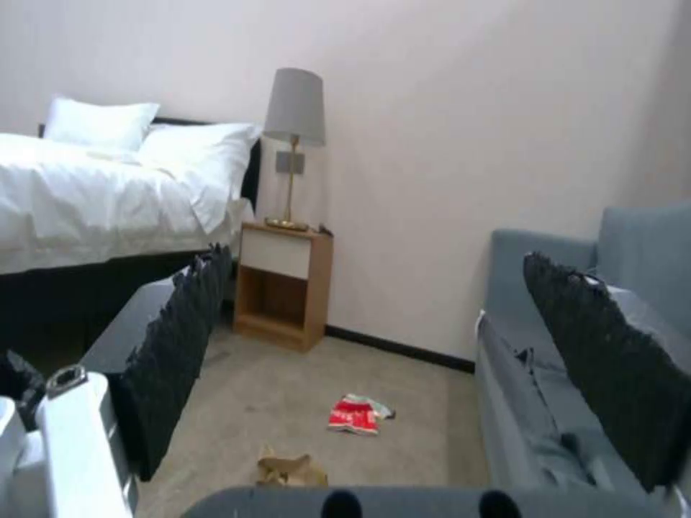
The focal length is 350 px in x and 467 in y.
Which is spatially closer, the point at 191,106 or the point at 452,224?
the point at 452,224

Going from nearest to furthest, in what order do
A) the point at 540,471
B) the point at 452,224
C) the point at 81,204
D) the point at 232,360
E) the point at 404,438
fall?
the point at 540,471, the point at 81,204, the point at 404,438, the point at 232,360, the point at 452,224

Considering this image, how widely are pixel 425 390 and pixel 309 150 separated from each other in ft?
3.866

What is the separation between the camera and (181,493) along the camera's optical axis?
831 millimetres

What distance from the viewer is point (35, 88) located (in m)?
2.536

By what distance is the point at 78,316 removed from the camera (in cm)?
109.0

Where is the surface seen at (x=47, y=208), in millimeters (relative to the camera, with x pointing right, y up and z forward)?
(-786, 101, 916)

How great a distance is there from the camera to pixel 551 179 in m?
1.704

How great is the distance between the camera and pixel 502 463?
722 millimetres

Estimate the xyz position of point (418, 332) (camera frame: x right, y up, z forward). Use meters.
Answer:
(0.394, -0.294, 1.911)

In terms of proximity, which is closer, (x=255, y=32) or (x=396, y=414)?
(x=396, y=414)

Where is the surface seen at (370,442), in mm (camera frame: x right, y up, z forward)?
(78, -448, 1143)

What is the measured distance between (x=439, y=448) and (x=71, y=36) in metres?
3.025

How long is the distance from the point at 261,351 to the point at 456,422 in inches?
35.45

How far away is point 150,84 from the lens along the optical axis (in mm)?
2287

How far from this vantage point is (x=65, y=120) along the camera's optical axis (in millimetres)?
2258

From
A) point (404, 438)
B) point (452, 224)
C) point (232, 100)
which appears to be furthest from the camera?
point (232, 100)

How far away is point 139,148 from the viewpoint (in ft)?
6.661

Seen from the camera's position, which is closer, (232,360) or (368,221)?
(232,360)

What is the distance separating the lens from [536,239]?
1.604m

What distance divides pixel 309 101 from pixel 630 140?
1508mm

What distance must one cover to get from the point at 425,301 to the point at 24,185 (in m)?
1.635

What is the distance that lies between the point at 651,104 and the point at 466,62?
2.716 ft
